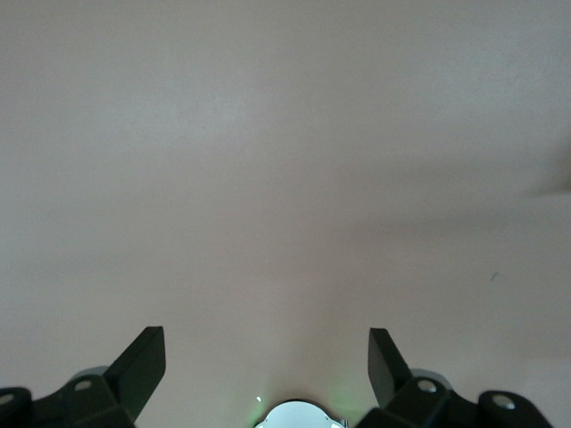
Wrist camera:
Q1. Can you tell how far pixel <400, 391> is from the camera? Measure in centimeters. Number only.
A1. 10.6

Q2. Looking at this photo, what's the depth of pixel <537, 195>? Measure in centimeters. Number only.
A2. 58.2

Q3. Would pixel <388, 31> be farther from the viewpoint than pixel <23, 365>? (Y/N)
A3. N

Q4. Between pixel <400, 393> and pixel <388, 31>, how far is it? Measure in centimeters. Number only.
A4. 56.9

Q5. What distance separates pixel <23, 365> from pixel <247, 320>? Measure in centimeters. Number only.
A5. 49.8

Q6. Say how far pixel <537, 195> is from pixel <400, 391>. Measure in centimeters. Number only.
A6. 62.2

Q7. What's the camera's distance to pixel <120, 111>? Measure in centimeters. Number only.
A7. 59.3

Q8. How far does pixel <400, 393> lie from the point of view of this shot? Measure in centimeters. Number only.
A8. 10.5

